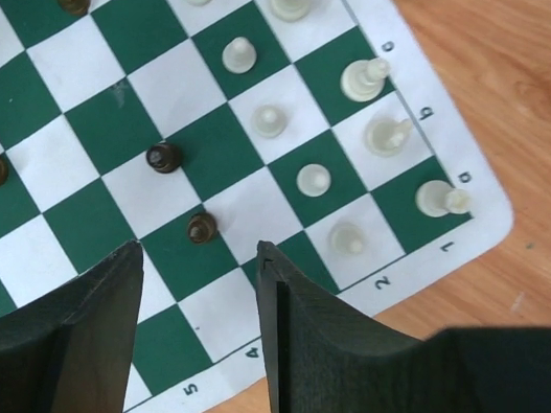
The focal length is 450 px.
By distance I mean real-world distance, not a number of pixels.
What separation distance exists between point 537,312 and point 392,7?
0.169m

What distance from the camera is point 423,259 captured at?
0.777 ft

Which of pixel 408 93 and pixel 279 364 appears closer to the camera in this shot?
pixel 279 364

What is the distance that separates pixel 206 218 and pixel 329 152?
2.73 inches

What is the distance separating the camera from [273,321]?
0.101m

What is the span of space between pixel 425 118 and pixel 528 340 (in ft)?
0.687

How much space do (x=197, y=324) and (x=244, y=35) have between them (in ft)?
0.483

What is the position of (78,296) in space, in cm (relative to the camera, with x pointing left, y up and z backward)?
(4.1, -1.9, -9.1)

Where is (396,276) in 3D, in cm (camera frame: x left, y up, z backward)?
(-5.9, -3.5, -23.6)

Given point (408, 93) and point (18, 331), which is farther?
point (408, 93)

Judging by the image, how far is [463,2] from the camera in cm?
23.1

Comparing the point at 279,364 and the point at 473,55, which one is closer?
the point at 279,364

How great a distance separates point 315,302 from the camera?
0.094 m

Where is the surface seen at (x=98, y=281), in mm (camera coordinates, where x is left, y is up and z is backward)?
(41, -17, -99)

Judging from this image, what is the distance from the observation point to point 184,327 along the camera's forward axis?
0.745 feet

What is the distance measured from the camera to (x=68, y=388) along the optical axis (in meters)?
0.069

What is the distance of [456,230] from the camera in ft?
0.778

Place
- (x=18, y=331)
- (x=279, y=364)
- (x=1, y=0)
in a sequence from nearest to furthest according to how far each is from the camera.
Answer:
(x=18, y=331)
(x=279, y=364)
(x=1, y=0)

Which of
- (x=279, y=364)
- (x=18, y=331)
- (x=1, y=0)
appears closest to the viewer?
(x=18, y=331)

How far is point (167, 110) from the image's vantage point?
21.9 centimetres

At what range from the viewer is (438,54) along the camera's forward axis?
0.231m

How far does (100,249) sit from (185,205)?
4.9cm

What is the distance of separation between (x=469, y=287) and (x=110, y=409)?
196mm
